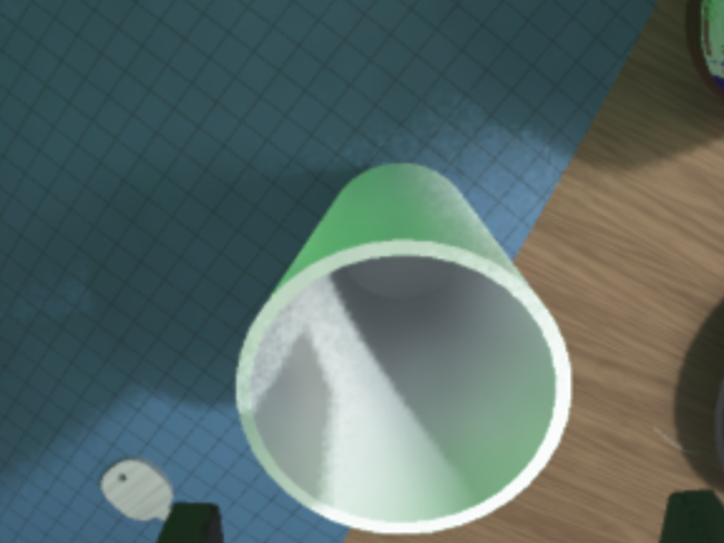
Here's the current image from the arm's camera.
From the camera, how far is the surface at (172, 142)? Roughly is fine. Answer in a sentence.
The picture puts the surface at (172, 142) at a depth of 0.27 m.

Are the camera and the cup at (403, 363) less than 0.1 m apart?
no

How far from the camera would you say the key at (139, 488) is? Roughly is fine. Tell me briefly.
The key at (139, 488) is at a depth of 0.31 m.

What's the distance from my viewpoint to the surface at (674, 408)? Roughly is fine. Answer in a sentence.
From where the picture was taken, the surface at (674, 408) is about 0.30 m away.

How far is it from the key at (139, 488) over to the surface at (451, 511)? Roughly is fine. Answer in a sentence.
The distance from the key at (139, 488) to the surface at (451, 511) is 0.17 m.

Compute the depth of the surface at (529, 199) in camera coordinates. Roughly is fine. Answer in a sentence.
Judging by eye, the surface at (529, 199) is 0.27 m from the camera.

